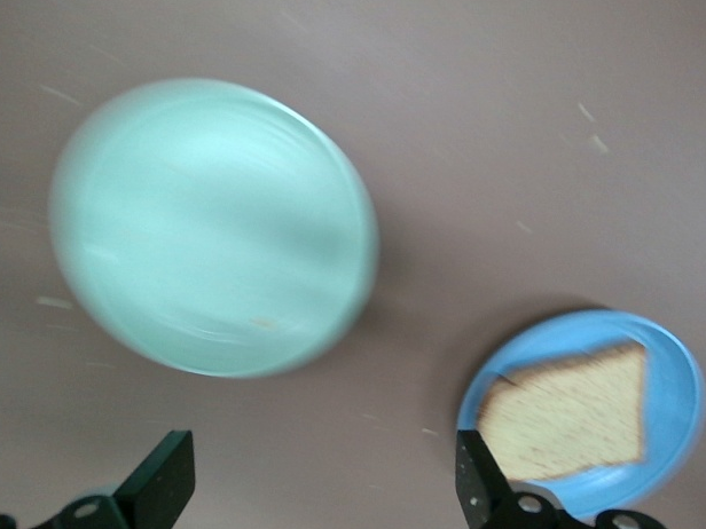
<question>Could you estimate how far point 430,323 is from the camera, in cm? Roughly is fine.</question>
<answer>About 35 centimetres</answer>
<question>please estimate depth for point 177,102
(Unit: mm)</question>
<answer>About 283 millimetres</answer>
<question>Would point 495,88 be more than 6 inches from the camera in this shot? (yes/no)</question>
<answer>Yes</answer>
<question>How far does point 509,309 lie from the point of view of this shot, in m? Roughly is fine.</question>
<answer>About 0.35 metres</answer>
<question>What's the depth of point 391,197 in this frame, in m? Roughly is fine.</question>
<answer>About 0.32 metres</answer>
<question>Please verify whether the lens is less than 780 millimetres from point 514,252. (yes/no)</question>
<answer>Yes</answer>
